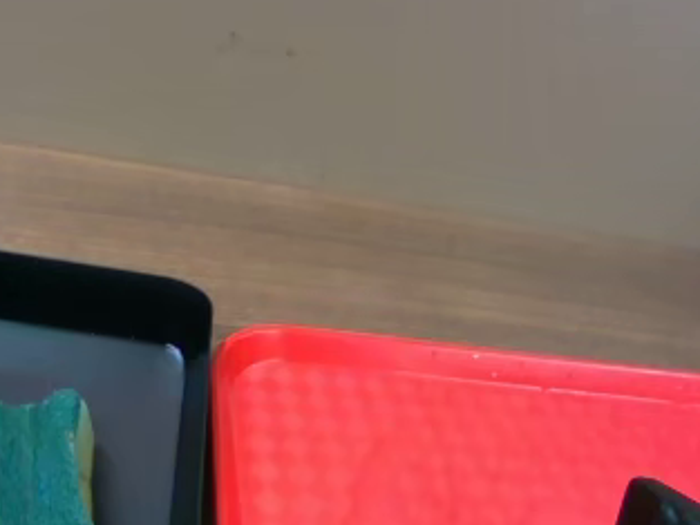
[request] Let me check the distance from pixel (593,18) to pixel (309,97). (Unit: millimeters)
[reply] 234
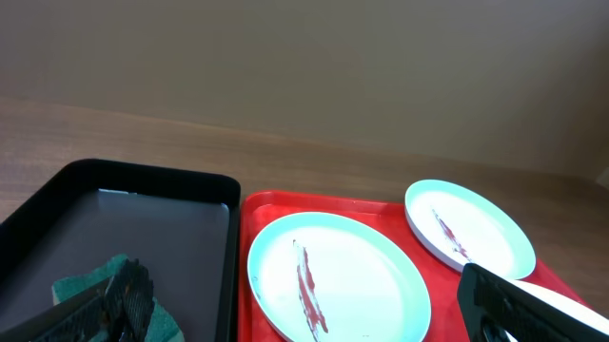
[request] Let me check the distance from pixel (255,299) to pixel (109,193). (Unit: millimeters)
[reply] 220
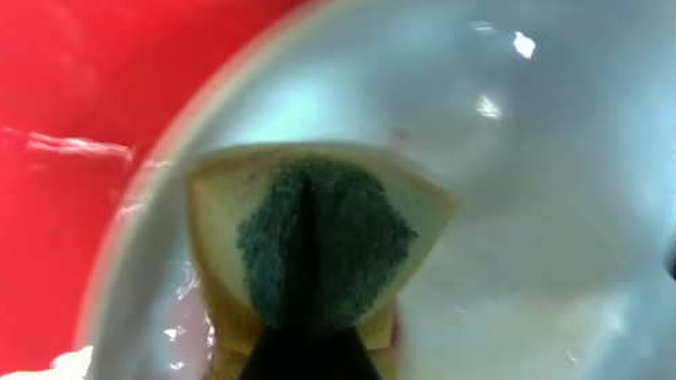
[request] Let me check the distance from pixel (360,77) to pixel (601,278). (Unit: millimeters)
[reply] 103
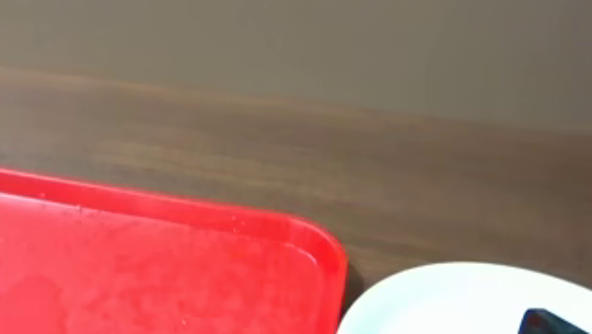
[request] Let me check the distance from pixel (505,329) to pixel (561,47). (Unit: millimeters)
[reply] 323
